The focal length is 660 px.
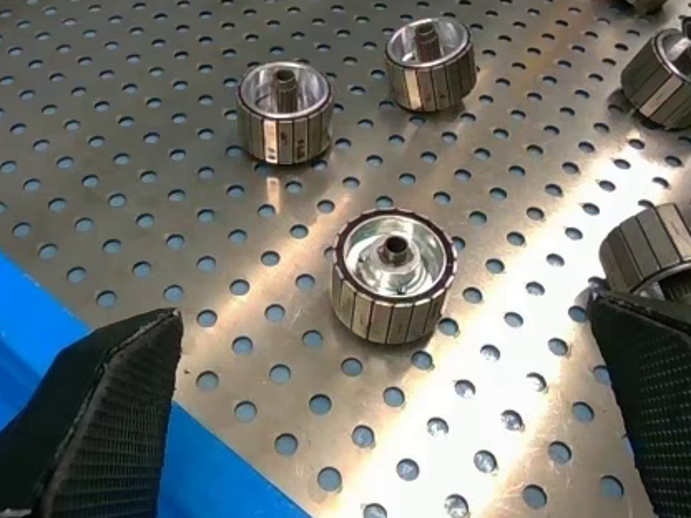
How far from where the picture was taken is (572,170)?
0.852ft

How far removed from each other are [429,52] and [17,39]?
0.183m

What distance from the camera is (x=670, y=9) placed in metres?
0.334

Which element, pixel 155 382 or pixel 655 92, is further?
pixel 655 92

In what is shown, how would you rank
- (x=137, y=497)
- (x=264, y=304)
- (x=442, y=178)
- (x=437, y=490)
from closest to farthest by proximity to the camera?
(x=137, y=497) → (x=437, y=490) → (x=264, y=304) → (x=442, y=178)

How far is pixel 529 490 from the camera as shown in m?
0.182

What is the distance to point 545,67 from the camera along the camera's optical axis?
298 millimetres

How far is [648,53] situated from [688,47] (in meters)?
0.017

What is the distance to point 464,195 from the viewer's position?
245mm

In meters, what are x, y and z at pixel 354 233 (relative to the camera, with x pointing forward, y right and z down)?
(0.200, 0.003, -0.008)

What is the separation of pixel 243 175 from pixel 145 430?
0.538ft

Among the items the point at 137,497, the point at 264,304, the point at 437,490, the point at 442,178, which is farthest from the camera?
the point at 442,178

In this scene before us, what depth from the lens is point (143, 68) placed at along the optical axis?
0.278 meters

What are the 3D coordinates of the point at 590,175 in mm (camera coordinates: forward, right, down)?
(256, 95, -33)

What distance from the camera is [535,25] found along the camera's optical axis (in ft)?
1.037

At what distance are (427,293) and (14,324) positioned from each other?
0.108 meters

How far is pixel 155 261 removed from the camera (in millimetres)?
217

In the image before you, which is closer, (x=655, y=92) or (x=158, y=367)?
(x=158, y=367)

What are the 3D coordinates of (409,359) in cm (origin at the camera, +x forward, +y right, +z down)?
(20.2, 1.9, 3.0)

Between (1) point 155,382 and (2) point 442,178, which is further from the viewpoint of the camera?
(2) point 442,178

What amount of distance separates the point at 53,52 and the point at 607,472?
269mm

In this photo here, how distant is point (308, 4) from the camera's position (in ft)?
1.028

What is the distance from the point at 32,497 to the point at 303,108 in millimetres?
202
